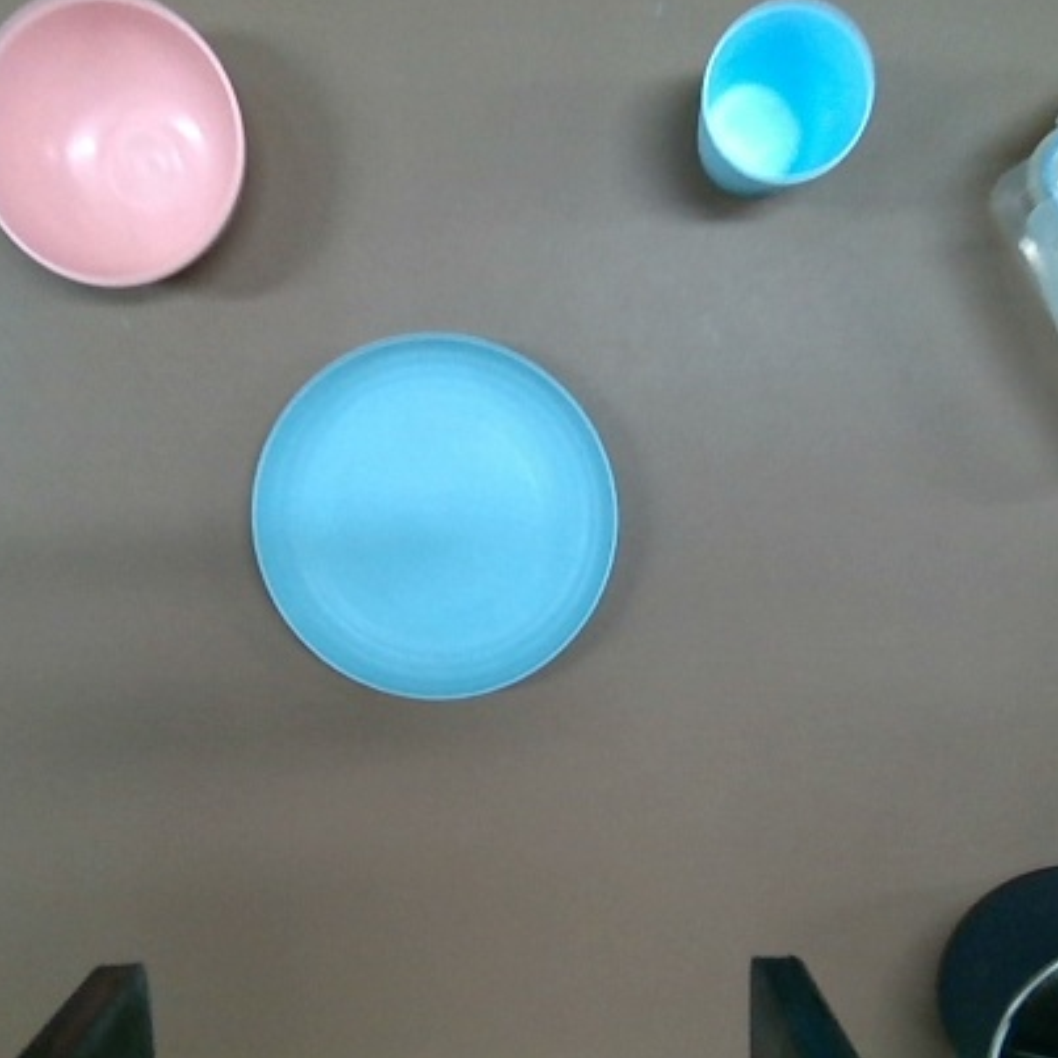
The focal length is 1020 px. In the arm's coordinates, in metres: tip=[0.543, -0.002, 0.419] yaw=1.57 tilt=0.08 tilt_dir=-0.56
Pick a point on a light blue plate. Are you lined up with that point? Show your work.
Light blue plate: at (437, 518)
Where the gripper would land: (527, 569)
Error right in the picture ≈ -0.051 m
Error up in the picture ≈ 0.030 m
Picture right, in the arm's axes = (cos(yaw), sin(yaw)) = (cos(1.57), sin(1.57)) = (0.001, 1.000)
Picture up, in the arm's axes = (-sin(yaw), cos(yaw)) = (-1.000, 0.001)
Move = error right · picture right + error up · picture up = -0.051 · (0.001, 1.000) + 0.030 · (-1.000, 0.001) = (-0.030, -0.051) m
Target = tip + move = (0.543, -0.002) + (-0.030, -0.051) = (0.513, -0.053) m
Distance to move = √((-0.030)² + (-0.051)²) = 0.059 m
Lined up (within 0.02 m)? 0.059 ≥ 0.02, so no
